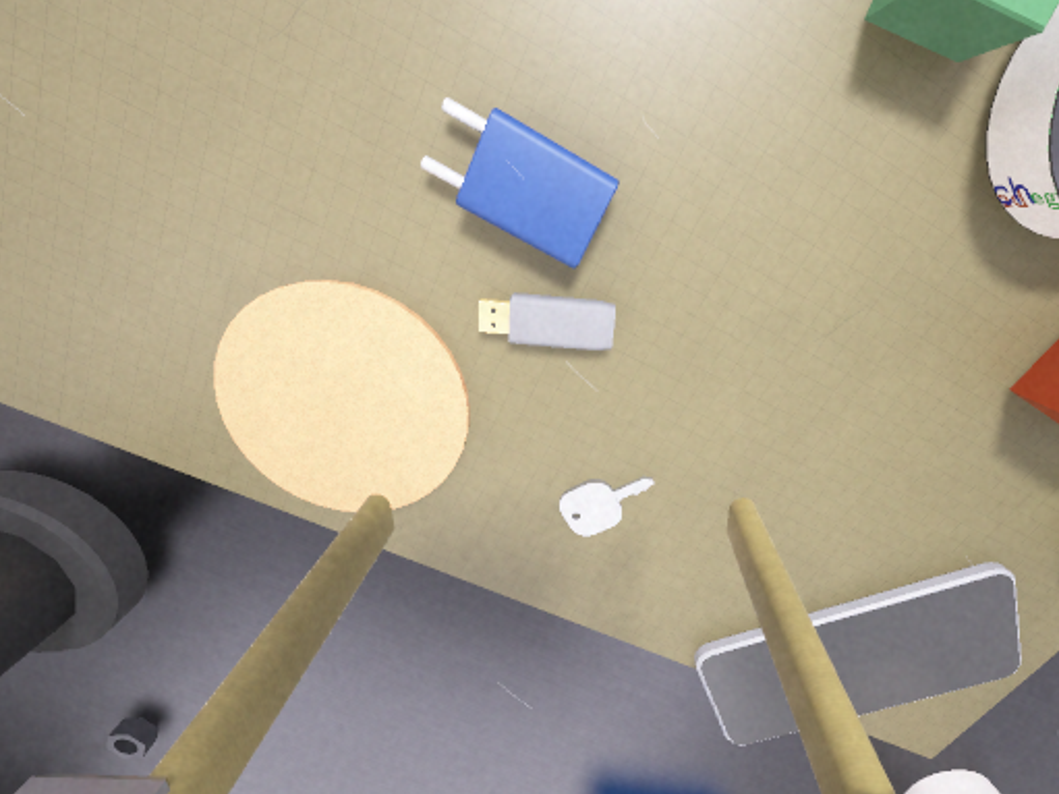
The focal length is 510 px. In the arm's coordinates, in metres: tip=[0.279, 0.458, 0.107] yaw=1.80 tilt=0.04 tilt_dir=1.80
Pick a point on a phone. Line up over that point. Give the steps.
Phone: at (877, 651)
Going straight down, the gripper lands at: (569, 374)
Offset right in the image ≈ 0.155 m
Offset up in the image ≈ -0.148 m
Image right, in the arm's axes = (cos(yaw), sin(yaw)) = (cos(1.80), sin(1.80)) = (-0.227, 0.974)
Image up, in the arm's axes = (-sin(yaw), cos(yaw)) = (-0.974, -0.227)
Move = offset right × image right + offset up × image up = 0.155 × (-0.227, 0.974) + (-0.148) × (-0.974, -0.227) = (0.109, 0.185) m
New position = tip + move = (0.279, 0.458) + (0.109, 0.185) = (0.388, 0.643) m
Distance to move = √(0.109² + 0.185²) = 0.215 m
Lined up already (within 0.02 m)? 0.215 ≥ 0.02, so no
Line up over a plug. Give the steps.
Plug: at (550, 320)
Going straight down, the gripper lands at: (569, 374)
Offset right in the image ≈ -0.006 m
Offset up in the image ≈ 0.025 m
Image right, in the arm's axes = (cos(yaw), sin(yaw)) = (cos(1.80), sin(1.80)) = (-0.227, 0.974)
Image up, in the arm's axes = (-sin(yaw), cos(yaw)) = (-0.974, -0.227)
Move = offset right × image right + offset up × image up = -0.006 × (-0.227, 0.974) + 0.025 × (-0.974, -0.227) = (-0.023, -0.012) m
New position = tip + move = (0.279, 0.458) + (-0.023, -0.012) = (0.256, 0.446) m
Distance to move = √((-0.023)² + (-0.012)²) = 0.026 m
Lined up already (within 0.02 m)? 0.026 ≥ 0.02, so no
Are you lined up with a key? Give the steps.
Key: at (597, 504)
Going straight down, the gripper lands at: (569, 374)
Offset right in the image ≈ 0.012 m
Offset up in the image ≈ -0.060 m
Image right, in the arm's axes = (cos(yaw), sin(yaw)) = (cos(1.80), sin(1.80)) = (-0.227, 0.974)
Image up, in the arm's axes = (-sin(yaw), cos(yaw)) = (-0.974, -0.227)
Move = offset right × image right + offset up × image up = 0.012 × (-0.227, 0.974) + (-0.060) × (-0.974, -0.227) = (0.056, 0.025) m
New position = tip + move = (0.279, 0.458) + (0.056, 0.025) = (0.335, 0.483) m
Distance to move = √(0.056² + 0.025²) = 0.061 m
Lined up (within 0.02 m)? 0.061 ≥ 0.02, so no
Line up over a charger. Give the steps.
Charger: at (529, 185)
Going straight down, the gripper lands at: (569, 374)
Offset right in the image ≈ -0.011 m
Offset up in the image ≈ 0.071 m
Image right, in the arm's axes = (cos(yaw), sin(yaw)) = (cos(1.80), sin(1.80)) = (-0.227, 0.974)
Image up, in the arm's axes = (-sin(yaw), cos(yaw)) = (-0.974, -0.227)
Move = offset right × image right + offset up × image up = -0.011 × (-0.227, 0.974) + 0.071 × (-0.974, -0.227) = (-0.067, -0.027) m
New position = tip + move = (0.279, 0.458) + (-0.067, -0.027) = (0.212, 0.431) m
Distance to move = √((-0.067)² + (-0.027)²) = 0.072 m
Lined up already (within 0.02 m)? 0.072 ≥ 0.02, so no
